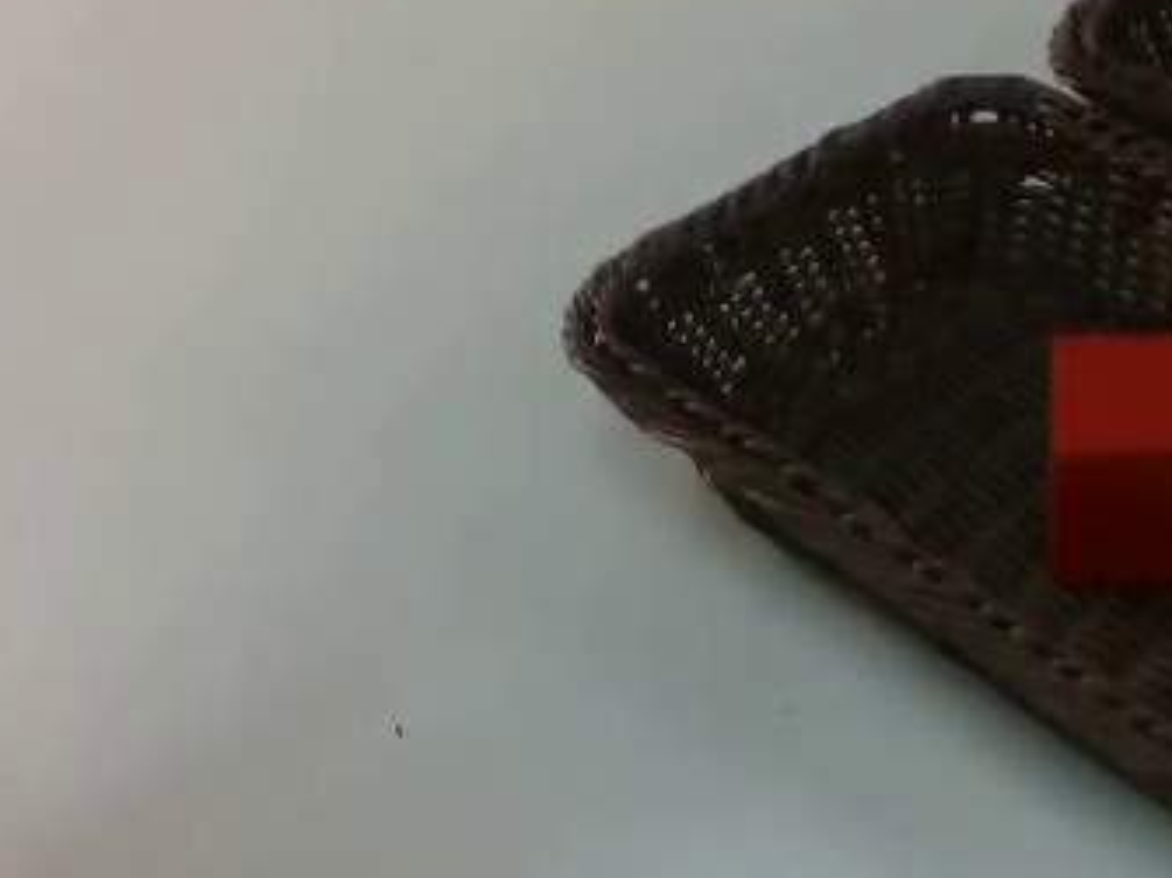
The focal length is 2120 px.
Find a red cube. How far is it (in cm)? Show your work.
Position in the image: (1145, 456)
Opposite edges: (1145, 334), (1145, 585)
Span in pixels = 585 - 334 = 251 px
Actual span ~ 6.9 cm
Distance from the camera = focal length * actual span / span in pixels = 2120 * 6.9 / 251 = 58.3 cm
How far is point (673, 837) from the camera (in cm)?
55.5
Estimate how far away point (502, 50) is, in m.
0.844
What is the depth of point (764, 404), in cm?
65.3
